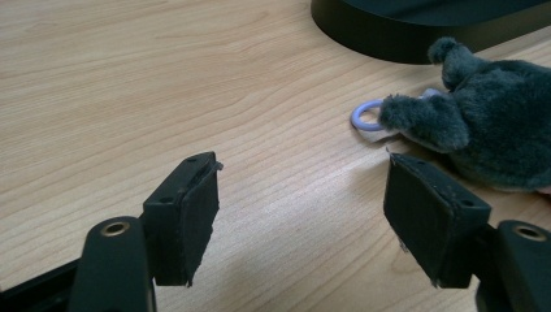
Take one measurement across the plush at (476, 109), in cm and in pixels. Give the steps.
True size ~ 5.3 cm
Edge pixels: (458, 169), (491, 62)
Apparent size = sqrt((491 - 458)**2 + (169 - 62)**2) = 112 px
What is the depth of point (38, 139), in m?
0.145
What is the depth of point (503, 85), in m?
0.118
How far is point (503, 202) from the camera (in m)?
0.134
